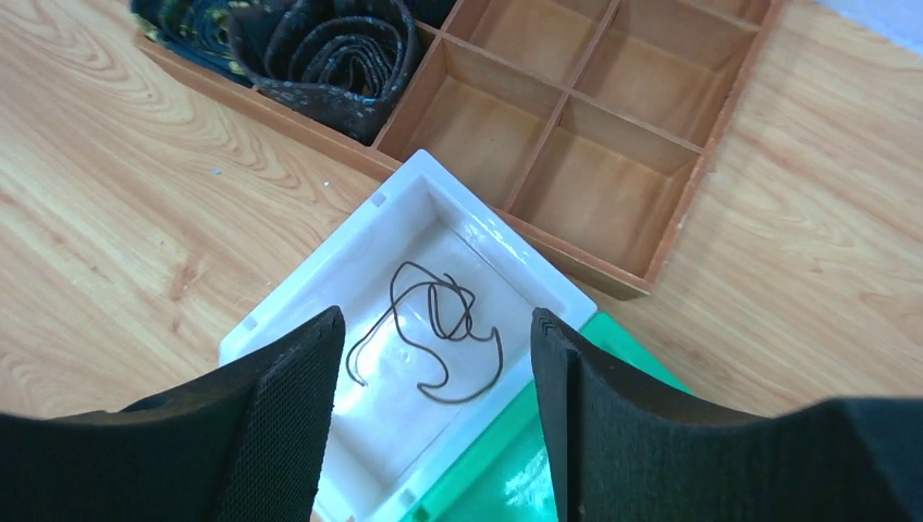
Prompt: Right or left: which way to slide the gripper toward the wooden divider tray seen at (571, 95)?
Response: Right

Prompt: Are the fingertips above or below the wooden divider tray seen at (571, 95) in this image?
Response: Below

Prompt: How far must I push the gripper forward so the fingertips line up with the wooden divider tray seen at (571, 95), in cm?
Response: 16.8 centimetres

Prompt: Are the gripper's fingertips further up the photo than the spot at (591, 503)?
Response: Yes

